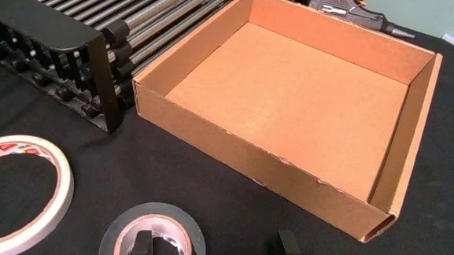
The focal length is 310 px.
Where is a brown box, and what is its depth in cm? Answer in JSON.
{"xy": [309, 101], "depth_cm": 29.1}
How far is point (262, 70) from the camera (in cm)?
31.5
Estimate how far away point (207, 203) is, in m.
0.219
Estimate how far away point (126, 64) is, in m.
0.235
